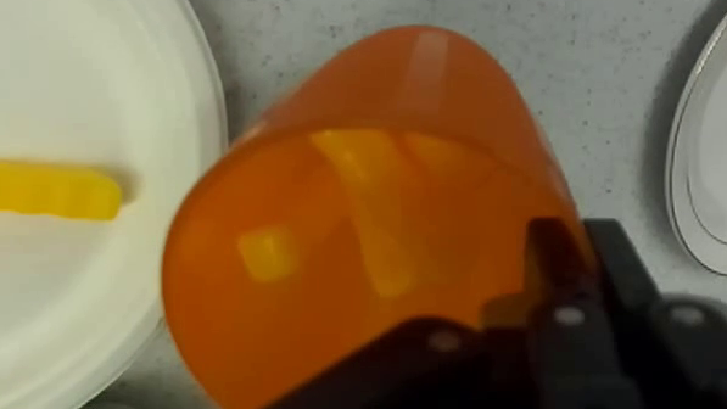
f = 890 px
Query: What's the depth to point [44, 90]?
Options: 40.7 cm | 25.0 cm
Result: 25.0 cm
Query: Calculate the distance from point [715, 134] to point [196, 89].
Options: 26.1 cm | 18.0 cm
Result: 26.1 cm
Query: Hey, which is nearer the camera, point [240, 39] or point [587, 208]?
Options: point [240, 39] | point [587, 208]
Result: point [240, 39]
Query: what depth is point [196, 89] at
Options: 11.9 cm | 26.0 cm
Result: 26.0 cm
